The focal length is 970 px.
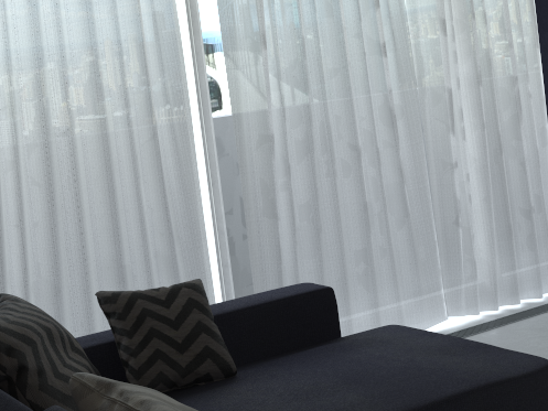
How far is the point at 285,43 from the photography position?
457 centimetres

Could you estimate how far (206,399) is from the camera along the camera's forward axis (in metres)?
3.25

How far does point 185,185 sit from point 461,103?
5.43ft

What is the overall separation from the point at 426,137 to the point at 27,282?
218 cm

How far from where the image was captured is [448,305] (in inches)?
203

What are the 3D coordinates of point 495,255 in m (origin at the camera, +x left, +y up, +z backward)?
(-1.14, -0.24, -5.29)

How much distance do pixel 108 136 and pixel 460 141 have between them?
78.5 inches

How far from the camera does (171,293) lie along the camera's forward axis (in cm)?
352

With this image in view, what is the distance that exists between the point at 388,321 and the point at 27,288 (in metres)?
1.87

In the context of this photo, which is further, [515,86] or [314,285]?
[515,86]

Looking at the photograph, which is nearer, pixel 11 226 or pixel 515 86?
pixel 11 226

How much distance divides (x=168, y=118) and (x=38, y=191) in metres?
0.67

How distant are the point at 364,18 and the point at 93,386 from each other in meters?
3.00

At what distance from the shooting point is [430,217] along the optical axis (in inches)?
199

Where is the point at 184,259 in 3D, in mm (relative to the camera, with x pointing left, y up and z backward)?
(396, -237, -4355)

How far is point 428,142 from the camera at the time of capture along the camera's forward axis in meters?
5.04

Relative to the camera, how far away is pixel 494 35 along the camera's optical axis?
17.5ft

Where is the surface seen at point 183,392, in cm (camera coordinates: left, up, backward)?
(31, -62, -337)

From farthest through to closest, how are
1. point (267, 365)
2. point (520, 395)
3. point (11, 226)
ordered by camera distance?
point (11, 226)
point (267, 365)
point (520, 395)

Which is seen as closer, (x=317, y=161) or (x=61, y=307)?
(x=61, y=307)

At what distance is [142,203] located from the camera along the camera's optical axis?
13.8ft

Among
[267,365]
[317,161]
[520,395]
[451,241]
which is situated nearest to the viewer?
[520,395]

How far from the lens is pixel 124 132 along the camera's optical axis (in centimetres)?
415
